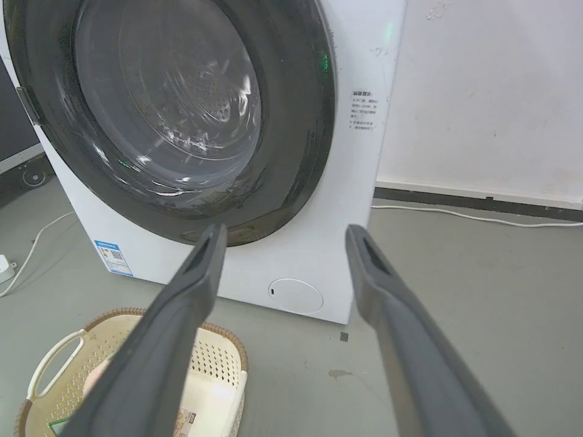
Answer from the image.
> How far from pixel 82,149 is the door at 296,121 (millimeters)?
Close to 376 mm.
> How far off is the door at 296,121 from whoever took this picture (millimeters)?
Its depth is about 349 mm.
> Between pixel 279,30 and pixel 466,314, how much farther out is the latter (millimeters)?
It's 381 mm farther away.
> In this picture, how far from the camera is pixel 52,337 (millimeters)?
632 mm from the camera.
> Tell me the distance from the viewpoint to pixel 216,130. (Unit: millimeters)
Maybe 489 mm.
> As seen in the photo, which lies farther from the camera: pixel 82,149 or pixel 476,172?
Pixel 476,172 lies farther out.
